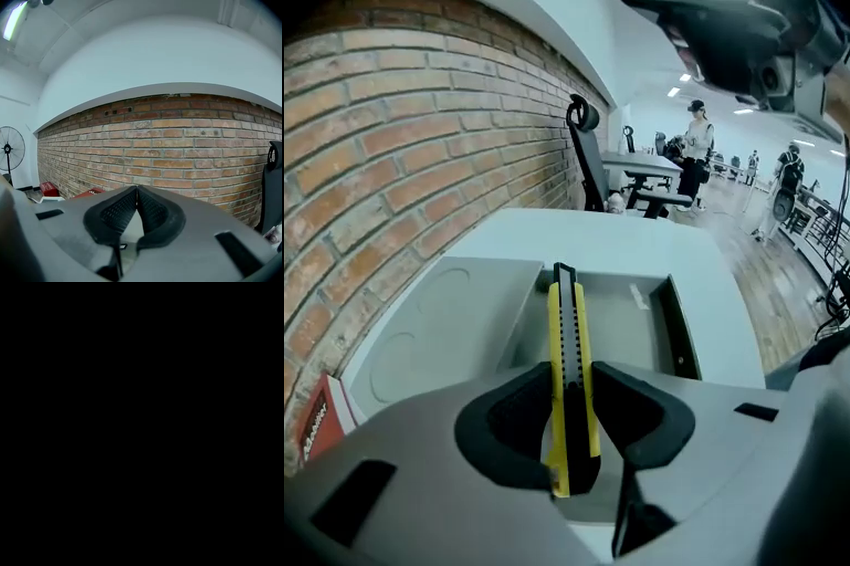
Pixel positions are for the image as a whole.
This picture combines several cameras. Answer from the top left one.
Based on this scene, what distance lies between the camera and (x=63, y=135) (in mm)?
727

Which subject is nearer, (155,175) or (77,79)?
(155,175)

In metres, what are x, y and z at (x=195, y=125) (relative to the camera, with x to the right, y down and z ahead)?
(0.301, -0.083, 0.407)

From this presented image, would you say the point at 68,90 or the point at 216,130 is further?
the point at 68,90

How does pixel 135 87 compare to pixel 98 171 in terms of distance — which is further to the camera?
pixel 98 171

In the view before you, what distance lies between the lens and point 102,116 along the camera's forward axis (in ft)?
1.909

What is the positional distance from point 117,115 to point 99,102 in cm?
15.4

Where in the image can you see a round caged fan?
(8, 148)

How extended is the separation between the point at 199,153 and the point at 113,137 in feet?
1.737

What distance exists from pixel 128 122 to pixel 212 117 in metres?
0.505

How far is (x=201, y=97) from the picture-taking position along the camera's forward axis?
40.1 centimetres

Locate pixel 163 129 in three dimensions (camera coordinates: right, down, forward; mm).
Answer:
(125, -67, 457)

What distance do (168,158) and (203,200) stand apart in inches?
13.23

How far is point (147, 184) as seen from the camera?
455mm

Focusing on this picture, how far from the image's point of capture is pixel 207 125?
0.388m

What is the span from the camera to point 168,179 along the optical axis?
1.400ft

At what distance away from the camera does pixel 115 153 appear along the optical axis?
0.527 m

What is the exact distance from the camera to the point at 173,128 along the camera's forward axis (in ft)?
1.451
